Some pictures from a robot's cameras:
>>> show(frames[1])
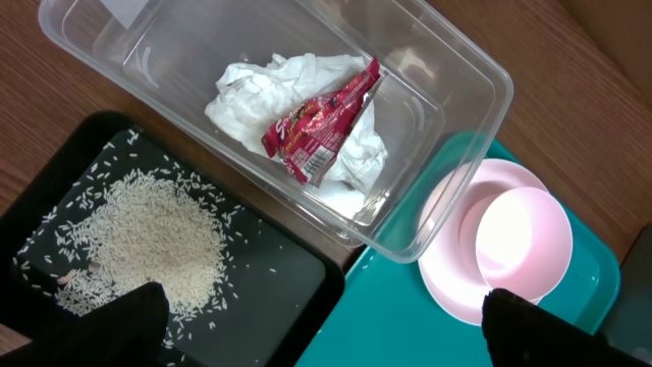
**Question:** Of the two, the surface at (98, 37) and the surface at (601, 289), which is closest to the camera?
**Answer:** the surface at (98, 37)

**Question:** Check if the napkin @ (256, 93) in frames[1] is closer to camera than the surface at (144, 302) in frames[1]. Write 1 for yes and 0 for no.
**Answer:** 0

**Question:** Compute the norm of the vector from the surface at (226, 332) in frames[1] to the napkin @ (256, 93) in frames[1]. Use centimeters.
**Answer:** Approximately 23.5cm.

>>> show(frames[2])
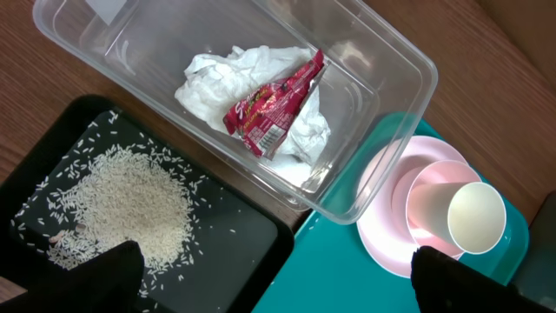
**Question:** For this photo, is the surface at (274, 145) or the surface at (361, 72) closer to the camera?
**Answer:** That would be the surface at (274, 145).

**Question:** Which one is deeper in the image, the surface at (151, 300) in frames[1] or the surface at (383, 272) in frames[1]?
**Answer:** My answer is the surface at (383, 272) in frames[1].

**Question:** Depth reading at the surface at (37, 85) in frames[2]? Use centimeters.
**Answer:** Approximately 29.9cm.

